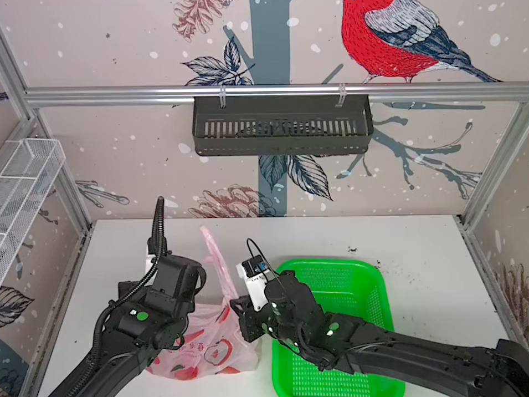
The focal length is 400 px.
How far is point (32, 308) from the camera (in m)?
1.02
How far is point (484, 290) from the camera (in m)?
1.09
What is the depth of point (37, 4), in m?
0.84
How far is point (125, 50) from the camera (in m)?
0.92
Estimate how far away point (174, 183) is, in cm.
119.6
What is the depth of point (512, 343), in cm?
48.4
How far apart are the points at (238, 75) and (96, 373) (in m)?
0.77
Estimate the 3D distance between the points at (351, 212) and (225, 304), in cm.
62.8
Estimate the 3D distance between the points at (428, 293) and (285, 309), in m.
0.63
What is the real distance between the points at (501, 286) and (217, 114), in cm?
90.3
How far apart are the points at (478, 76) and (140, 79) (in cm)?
80.4
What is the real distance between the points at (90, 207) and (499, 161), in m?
1.20
